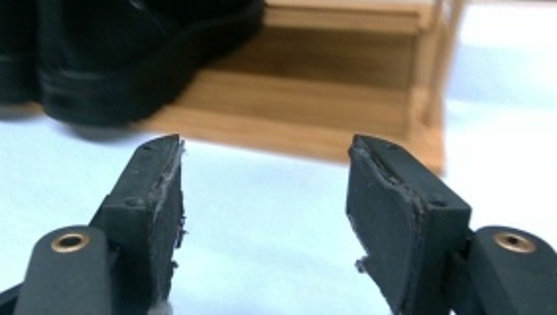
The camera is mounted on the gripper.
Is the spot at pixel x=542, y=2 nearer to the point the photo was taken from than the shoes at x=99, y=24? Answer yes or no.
no
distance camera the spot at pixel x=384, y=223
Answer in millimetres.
88 mm, roughly.
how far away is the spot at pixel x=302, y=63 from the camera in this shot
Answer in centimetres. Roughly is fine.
I'd say 34 cm.
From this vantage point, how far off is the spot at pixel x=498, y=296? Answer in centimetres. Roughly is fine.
I'd say 6 cm.
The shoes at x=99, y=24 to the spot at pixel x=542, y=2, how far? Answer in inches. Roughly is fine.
15 in
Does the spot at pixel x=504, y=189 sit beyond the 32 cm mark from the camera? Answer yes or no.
no
